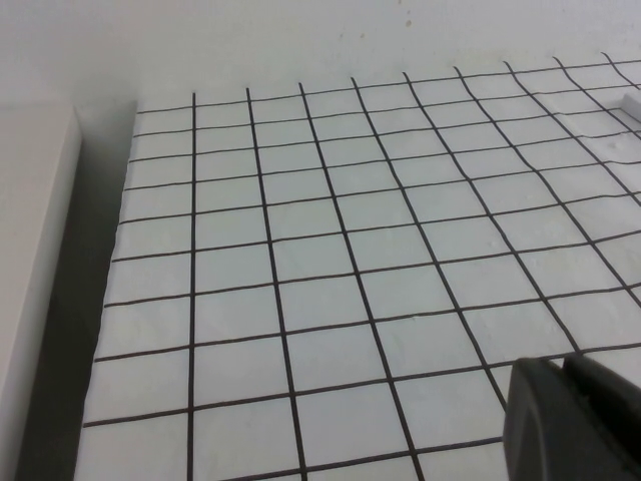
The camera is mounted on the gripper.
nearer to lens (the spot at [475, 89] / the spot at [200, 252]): the spot at [200, 252]
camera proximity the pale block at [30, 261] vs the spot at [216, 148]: the pale block at [30, 261]
